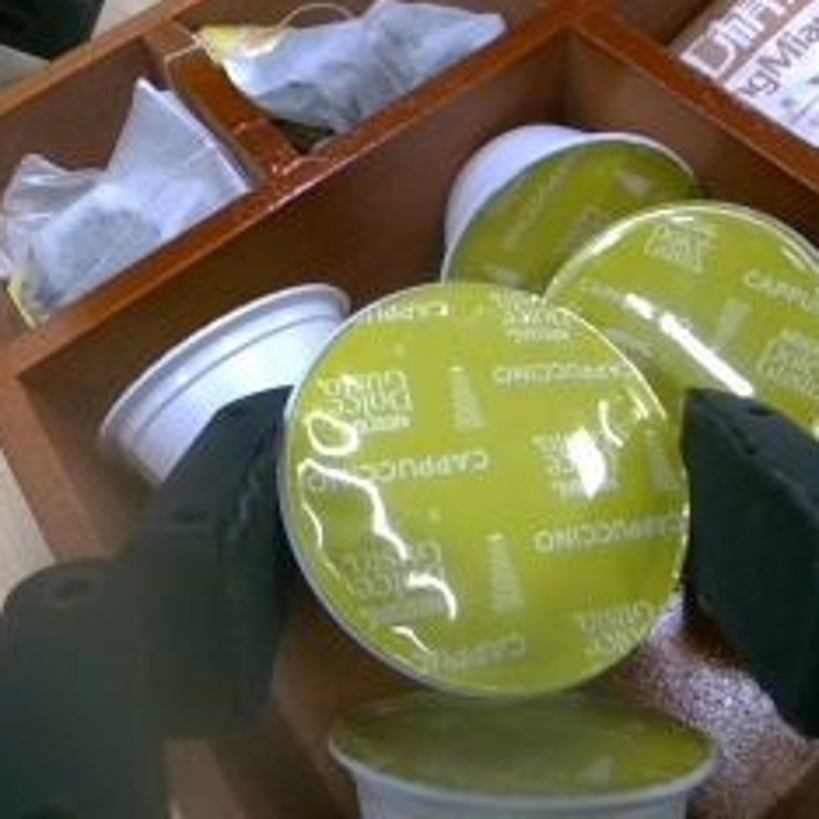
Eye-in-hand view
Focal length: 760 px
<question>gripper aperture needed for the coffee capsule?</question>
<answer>4.8 cm</answer>
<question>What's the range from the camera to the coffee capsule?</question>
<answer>8.6 cm</answer>
